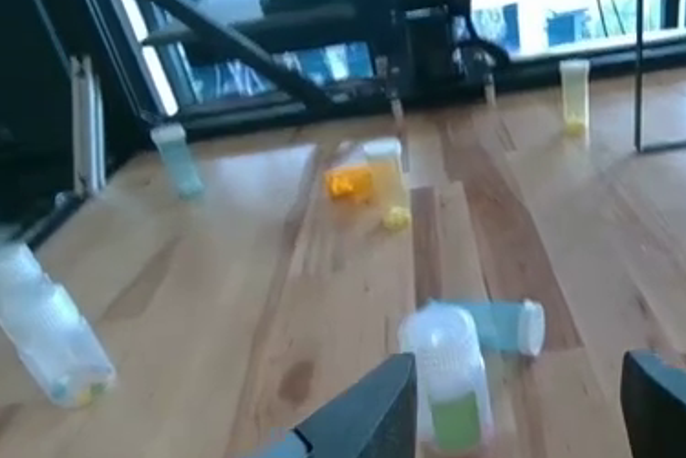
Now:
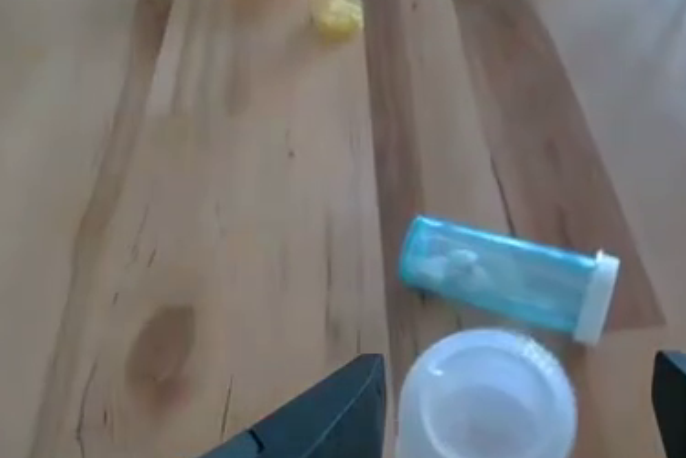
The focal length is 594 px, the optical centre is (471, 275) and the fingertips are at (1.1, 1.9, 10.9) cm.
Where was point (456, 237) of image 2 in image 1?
[454, 306]
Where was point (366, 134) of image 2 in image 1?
[411, 273]
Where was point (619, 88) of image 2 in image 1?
[569, 231]
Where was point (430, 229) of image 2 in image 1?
[440, 305]
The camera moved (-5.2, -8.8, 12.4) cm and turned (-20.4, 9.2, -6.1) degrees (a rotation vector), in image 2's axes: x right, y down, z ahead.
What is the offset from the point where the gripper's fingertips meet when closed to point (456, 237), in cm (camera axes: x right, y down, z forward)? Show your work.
Match in image 1: (454, 306)
Lens distortion: small
Without the rotation = (454, 306) rotated by (20.4, -9.2, 6.1) degrees = (362, 80)
Parallax in y = 80 − 237 = -157 px
Pixels from centre = 80 − 275 = -195 px
Depth = (focal length × move down − pixels from centre × move ahead) ÷ parallax = (594 × (-8.8) − (-195) × 12.4) ÷ (-157) = (-5227.2 − (-2418)) ÷ (-157) = -2809.2 ÷ (-157) = 17.9 cm
Right of the camera = (x − centre x) × depth ÷ focal length = (456 − 471) × 17.9 ÷ 594 = -0.5 cm
Down from the camera = (y − centre y) × depth ÷ focal length = (237 − 275) × 17.9 ÷ 594 = -1.1 cm
From the fingertips = (right, down, depth) − fingertips = (-0.5, -1.1, 17.9) − (1.1, 1.9, 10.9) = (-1.6, -3.0, 7.0) cm
Between the fingers? no
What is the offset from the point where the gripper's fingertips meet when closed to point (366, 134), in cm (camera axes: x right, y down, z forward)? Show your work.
Match in image 1: (411, 273)
Lens distortion: small
Without the rotation = (411, 273) rotated by (20.4, -9.2, 6.1) degrees = (316, 35)
Parallax in y = 35 − 134 = -99 px
Pixels from centre = 35 − 275 = -240 px
Depth = (focal length × move down − pixels from centre × move ahead) ÷ parallax = (594 × (-8.8) − (-240) × 12.4) ÷ (-99) = (-5227.2 − (-2976)) ÷ (-99) = -2251.2 ÷ (-99) = 22.7 cm
Right of the camera = (x − centre x) × depth ÷ focal length = (366 − 471) × 22.7 ÷ 594 = -4.0 cm
Down from the camera = (y − centre y) × depth ÷ focal length = (134 − 275) × 22.7 ÷ 594 = -5.4 cm
From the fingertips = (right, down, depth) − fingertips = (-4.0, -5.4, 22.7) − (1.1, 1.9, 10.9) = (-5.1, -7.3, 11.8) cm
Between the fingers? no
